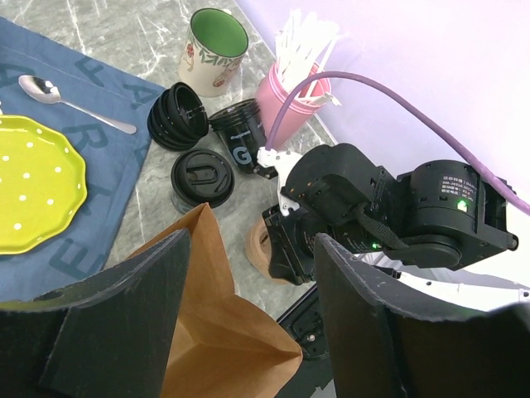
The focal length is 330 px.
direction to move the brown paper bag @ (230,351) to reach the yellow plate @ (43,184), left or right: left
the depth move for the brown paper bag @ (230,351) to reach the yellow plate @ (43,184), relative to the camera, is farther
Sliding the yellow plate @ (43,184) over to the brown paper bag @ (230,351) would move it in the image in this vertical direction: down.
